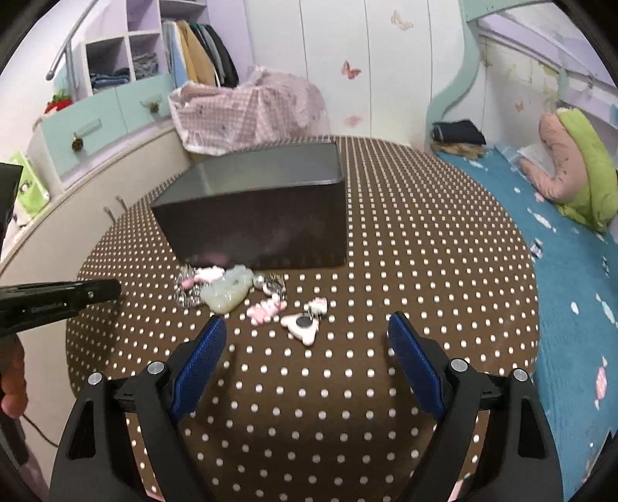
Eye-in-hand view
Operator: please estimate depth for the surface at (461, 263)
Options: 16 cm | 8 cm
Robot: 16 cm
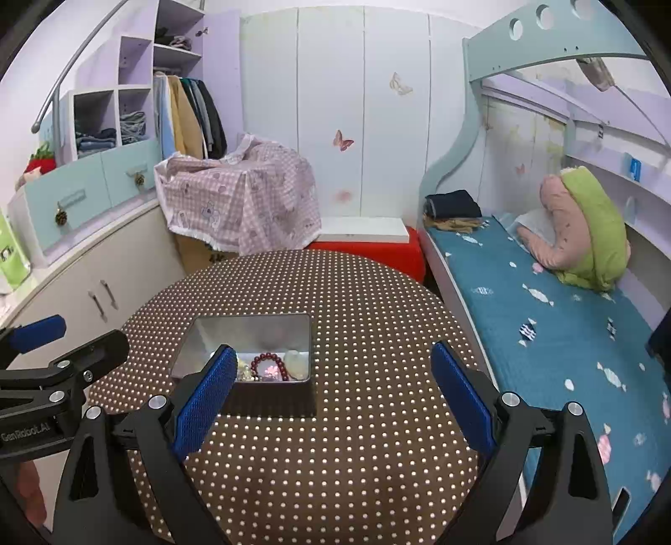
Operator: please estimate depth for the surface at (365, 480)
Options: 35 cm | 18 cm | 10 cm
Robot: 18 cm
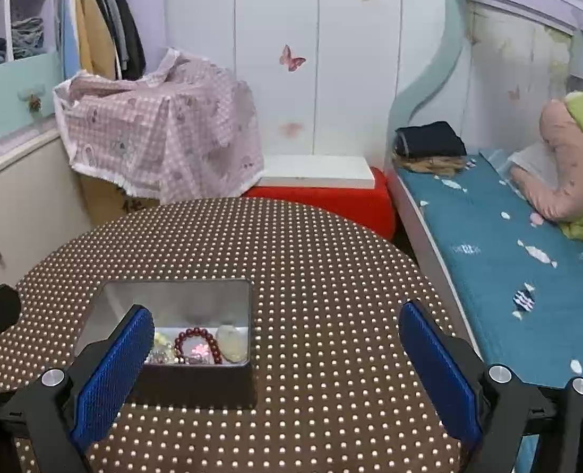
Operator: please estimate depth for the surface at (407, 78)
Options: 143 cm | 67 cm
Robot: 143 cm
